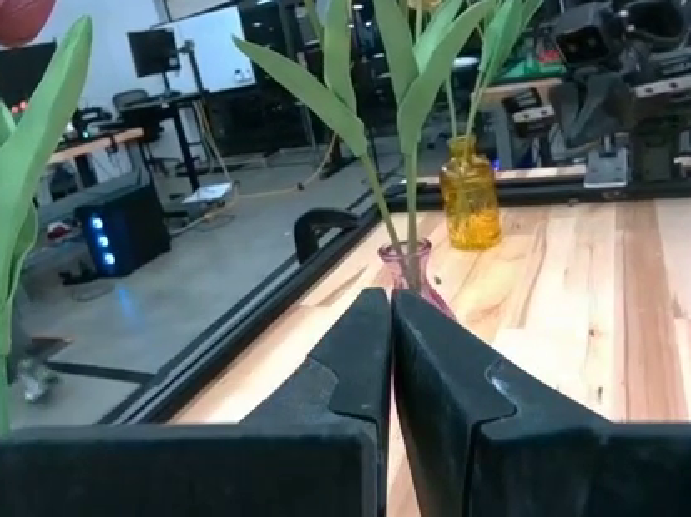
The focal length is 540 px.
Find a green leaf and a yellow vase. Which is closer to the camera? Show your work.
Green leaf: pixel (282, 67), depth ≈ 30.2 cm
Yellow vase: pixel (468, 174), depth ≈ 62.2 cm
Compare the depths: 30.2 < 62.2
Closer: green leaf
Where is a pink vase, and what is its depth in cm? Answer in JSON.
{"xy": [389, 257], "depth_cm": 37.6}
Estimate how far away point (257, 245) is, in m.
3.632
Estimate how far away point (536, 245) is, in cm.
61.2
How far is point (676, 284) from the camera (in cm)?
47.3
